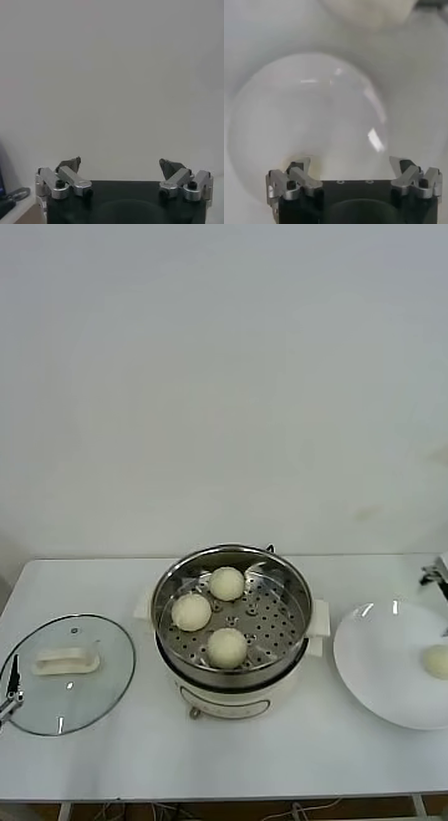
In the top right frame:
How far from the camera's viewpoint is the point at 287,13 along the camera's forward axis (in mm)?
375

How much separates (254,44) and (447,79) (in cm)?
42.7

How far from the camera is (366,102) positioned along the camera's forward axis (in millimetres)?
416

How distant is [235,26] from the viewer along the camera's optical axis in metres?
0.358

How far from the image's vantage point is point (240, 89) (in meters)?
0.352

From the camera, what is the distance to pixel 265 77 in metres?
0.361

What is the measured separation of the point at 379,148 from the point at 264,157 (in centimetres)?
24.0

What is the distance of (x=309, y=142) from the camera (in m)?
0.408

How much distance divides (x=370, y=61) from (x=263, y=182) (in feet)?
1.057

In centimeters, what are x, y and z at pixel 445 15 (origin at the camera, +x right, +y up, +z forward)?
(24.8, 21.8, 45.1)

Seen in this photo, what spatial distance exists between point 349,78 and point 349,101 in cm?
4.6

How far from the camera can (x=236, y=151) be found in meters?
0.369

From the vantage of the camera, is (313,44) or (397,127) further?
(397,127)

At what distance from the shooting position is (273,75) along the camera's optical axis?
0.364m

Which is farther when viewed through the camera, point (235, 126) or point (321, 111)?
point (321, 111)

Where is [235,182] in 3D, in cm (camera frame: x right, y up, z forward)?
(-19.0, -13.3, 38.5)

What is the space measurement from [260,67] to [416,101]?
339 mm

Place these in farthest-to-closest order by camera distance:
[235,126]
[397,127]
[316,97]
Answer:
1. [397,127]
2. [316,97]
3. [235,126]

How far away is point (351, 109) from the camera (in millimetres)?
417

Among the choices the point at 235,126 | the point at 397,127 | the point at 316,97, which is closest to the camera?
the point at 235,126

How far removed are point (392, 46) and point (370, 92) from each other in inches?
4.56

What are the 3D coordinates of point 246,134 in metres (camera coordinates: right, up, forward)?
(-0.163, -0.041, 0.372)

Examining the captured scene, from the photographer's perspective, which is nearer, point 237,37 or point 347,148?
point 237,37
